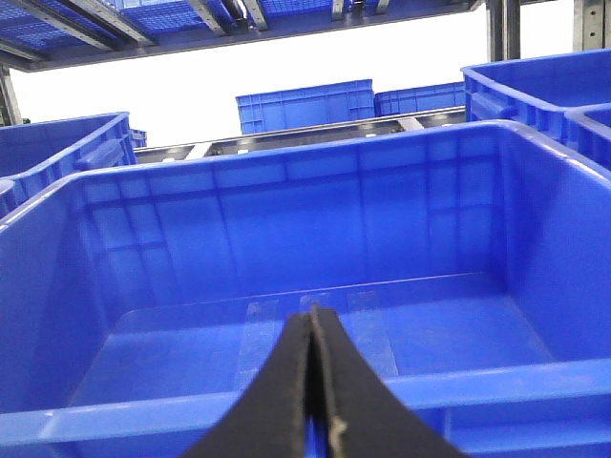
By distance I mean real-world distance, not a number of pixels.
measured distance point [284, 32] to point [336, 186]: 1.773 m
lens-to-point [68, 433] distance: 0.169 m
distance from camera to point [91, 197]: 0.462 m
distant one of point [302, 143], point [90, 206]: point [302, 143]
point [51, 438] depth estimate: 0.168 m
